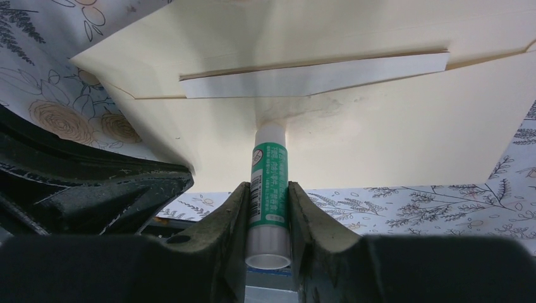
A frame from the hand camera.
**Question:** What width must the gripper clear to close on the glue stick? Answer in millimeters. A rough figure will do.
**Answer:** 17

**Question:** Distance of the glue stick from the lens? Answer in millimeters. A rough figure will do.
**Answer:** 113

